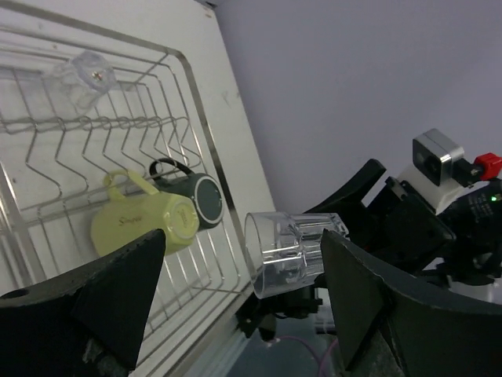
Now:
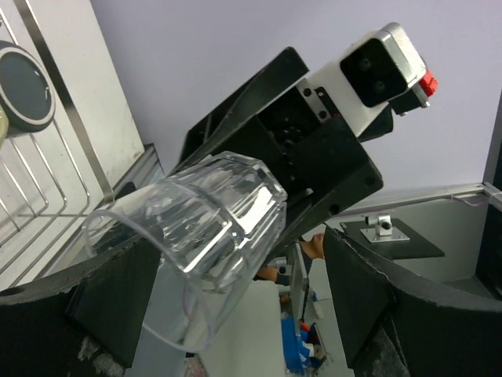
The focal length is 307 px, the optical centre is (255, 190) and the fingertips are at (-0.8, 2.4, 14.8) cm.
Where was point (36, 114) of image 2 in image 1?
[213, 216]
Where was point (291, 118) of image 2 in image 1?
[391, 206]
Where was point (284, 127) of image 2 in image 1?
[386, 213]
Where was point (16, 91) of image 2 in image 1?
[204, 203]
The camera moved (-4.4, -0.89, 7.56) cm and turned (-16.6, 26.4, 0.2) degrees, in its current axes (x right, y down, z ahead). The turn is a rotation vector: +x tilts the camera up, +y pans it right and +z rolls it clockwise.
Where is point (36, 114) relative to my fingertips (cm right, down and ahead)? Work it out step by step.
In image 1: (213, 216)
Lens distortion: small
Corrected for the turn = (213, 216) rotated by (16.6, -26.4, -0.2) degrees = (43, 121)
Shift in x = 43 - 36 = 7 px, too small to triangulate
Depth by eye ≈ 29.3 cm
Right of the camera ≈ -21.3 cm
Down from the camera ≈ -7.4 cm
Offset = (right, down, depth) - fingertips = (-21.3, -7.4, 29.3) - (-0.8, 2.4, 14.8) = (-20.5, -9.8, 14.5) cm
Between the fingers? no
